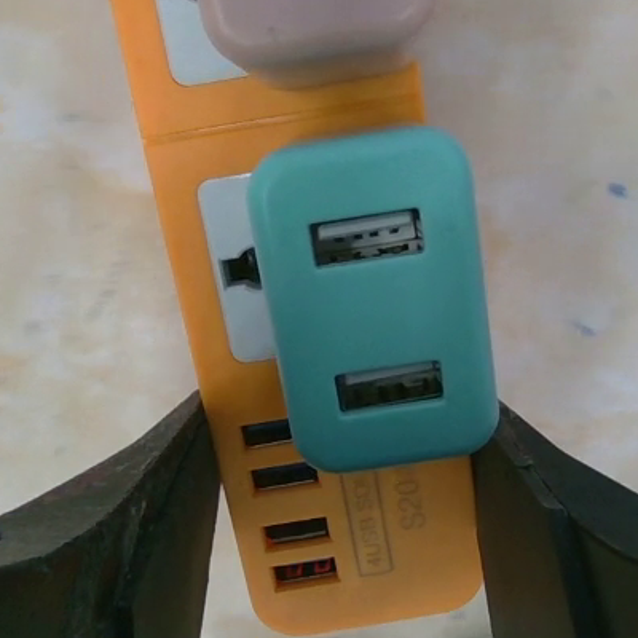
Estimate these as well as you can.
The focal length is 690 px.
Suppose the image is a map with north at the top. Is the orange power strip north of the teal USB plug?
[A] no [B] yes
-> A
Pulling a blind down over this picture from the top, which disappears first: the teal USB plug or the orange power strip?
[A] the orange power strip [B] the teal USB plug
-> B
